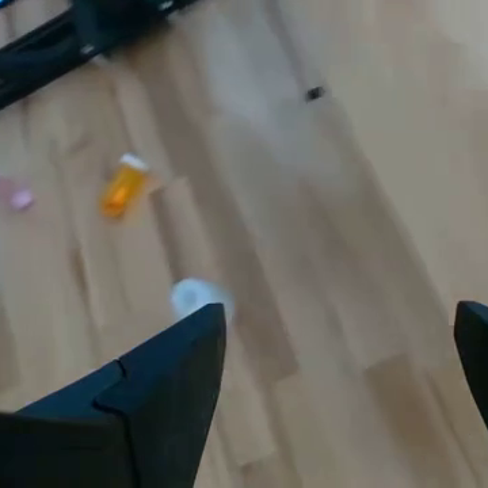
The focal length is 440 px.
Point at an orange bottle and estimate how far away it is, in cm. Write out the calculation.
Pixel: (126, 185)
Edges: (111, 216), (139, 160)
Size in pixels = √((139 − 111)² + (216 − 160)²) = 63 px
Real size ≈ 6.5 cm
Distance = focal length × real size ÷ size in pixels = 440 × 6.5 ÷ 63 = 45.4 cm
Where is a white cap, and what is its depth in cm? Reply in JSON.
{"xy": [195, 292], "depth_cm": 34.1}
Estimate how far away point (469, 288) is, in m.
0.212
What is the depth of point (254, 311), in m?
0.389
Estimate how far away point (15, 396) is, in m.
0.419
